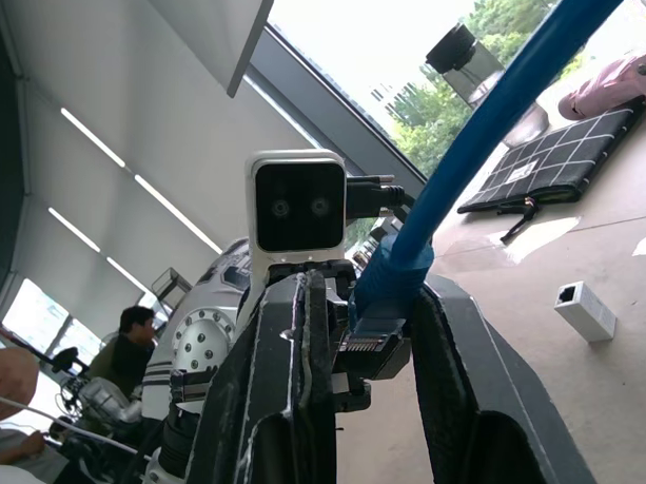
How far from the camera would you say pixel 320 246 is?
0.664 ft

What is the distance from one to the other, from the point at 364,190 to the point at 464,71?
46.7 centimetres

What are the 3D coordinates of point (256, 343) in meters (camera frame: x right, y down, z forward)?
(-0.011, 0.017, 0.068)

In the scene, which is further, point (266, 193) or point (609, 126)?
point (609, 126)

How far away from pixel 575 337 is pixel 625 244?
0.09 meters

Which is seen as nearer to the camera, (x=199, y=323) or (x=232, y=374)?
(x=232, y=374)

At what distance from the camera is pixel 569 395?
24.6cm

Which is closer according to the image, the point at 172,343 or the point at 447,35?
the point at 172,343

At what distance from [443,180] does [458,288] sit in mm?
25

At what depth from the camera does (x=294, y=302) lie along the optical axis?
77 millimetres

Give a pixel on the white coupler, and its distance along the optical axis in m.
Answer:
[586,311], 0.258 m

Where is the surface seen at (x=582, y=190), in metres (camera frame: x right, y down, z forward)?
(0.249, -0.050, 0.401)

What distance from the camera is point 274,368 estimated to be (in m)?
0.06

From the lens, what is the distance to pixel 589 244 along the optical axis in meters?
0.34

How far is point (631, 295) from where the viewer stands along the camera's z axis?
26.6 cm

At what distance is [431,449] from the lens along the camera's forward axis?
7.5 centimetres

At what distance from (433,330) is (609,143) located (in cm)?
44.1

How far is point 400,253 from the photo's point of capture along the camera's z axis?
0.08 metres
